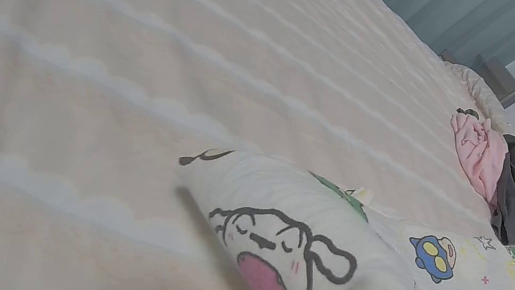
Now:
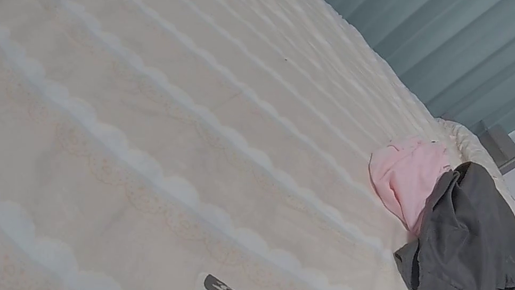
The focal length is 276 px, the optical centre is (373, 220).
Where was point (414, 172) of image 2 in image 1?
[489, 163]
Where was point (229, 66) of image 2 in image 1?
[390, 118]
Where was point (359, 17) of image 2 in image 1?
out of view
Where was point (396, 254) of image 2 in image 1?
[493, 225]
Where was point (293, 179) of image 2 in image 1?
[454, 200]
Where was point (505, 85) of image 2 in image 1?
[502, 22]
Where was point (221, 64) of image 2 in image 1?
[388, 120]
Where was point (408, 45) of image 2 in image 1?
out of view
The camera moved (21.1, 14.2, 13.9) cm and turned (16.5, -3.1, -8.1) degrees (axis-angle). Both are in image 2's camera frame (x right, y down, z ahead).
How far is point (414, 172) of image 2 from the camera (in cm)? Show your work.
Same point in image 1: (489, 163)
Lens distortion: too large to triangulate
Depth ≈ 38.4 cm
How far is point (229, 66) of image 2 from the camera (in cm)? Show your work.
Same point in image 1: (390, 118)
Lens distortion: too large to triangulate
Depth ≈ 25.5 cm
